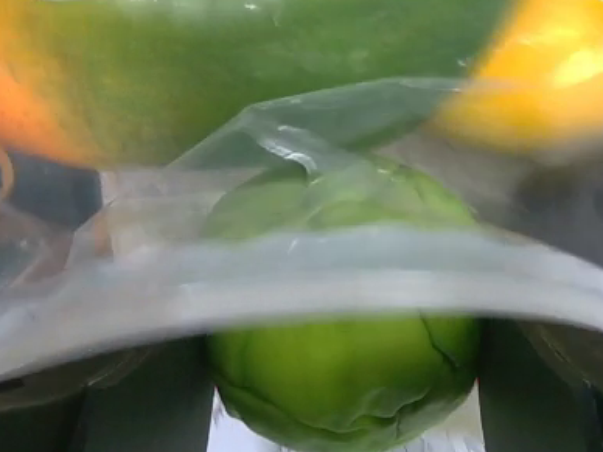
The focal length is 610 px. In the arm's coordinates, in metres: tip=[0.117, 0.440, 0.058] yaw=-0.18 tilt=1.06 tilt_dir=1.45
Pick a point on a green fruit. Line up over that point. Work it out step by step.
Green fruit: at (341, 389)
Where the gripper would land: (367, 281)
Gap right in the picture ≈ 0.003 m
Gap up in the picture ≈ -0.023 m
Picture right, in the arm's axes = (cos(yaw), sin(yaw)) = (cos(-0.18), sin(-0.18)) = (0.984, -0.179)
Picture up, in the arm's axes = (-sin(yaw), cos(yaw)) = (0.179, 0.984)
Move = gap right * picture right + gap up * picture up = 0.003 * (0.984, -0.179) + (-0.023) * (0.179, 0.984) = (-0.001, -0.023) m
Target = tip + move = (0.117, 0.440) + (-0.001, -0.023) = (0.116, 0.417) m
Distance to move = sqrt((-0.001)^2 + (-0.023)^2) = 0.023 m
Lined up before the move (within 0.02 m)? 0.023 >= 0.02, so no
